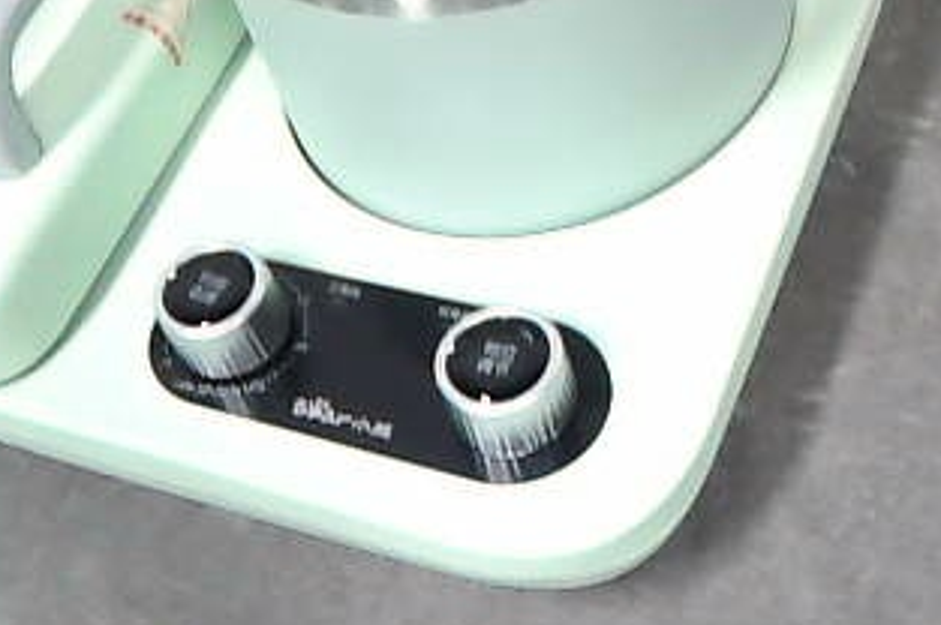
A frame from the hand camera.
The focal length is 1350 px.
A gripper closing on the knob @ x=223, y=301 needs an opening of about 3.3 cm.
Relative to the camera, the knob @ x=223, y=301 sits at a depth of 36.0 cm.
